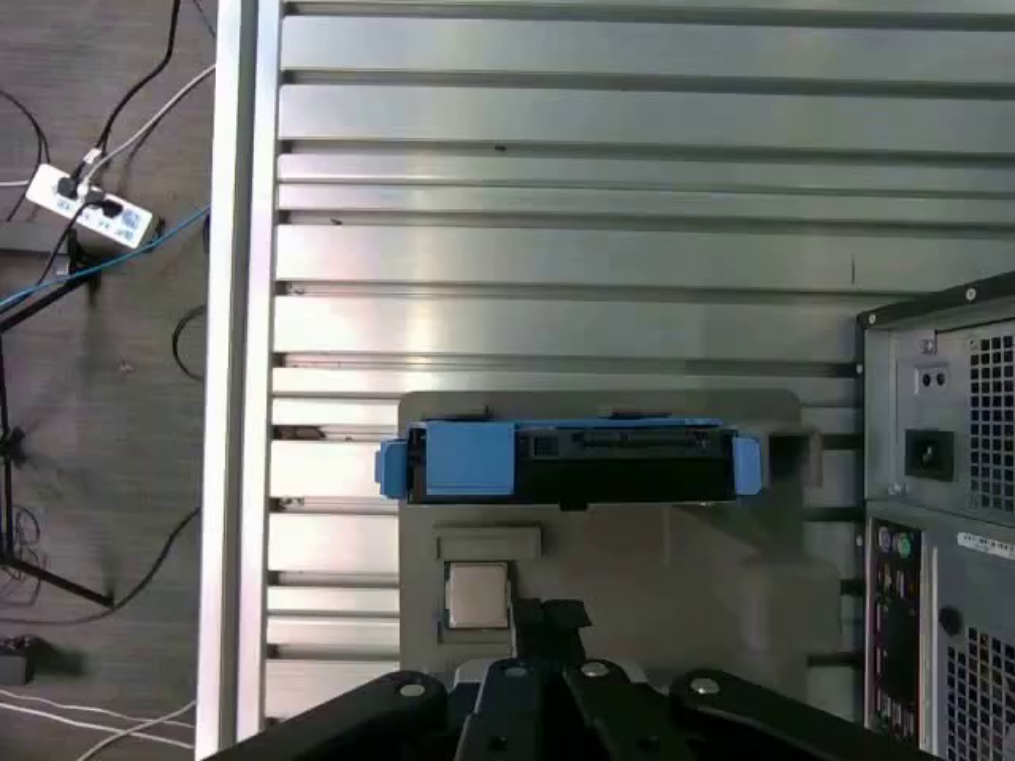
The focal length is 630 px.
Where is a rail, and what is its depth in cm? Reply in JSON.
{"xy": [248, 317], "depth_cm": 34.9}
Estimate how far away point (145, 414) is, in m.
1.19
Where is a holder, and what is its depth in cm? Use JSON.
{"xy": [682, 557], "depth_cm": 33.5}
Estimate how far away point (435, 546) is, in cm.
32.5
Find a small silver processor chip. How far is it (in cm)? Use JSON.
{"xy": [473, 593], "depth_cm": 32.5}
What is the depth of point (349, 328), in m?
0.35
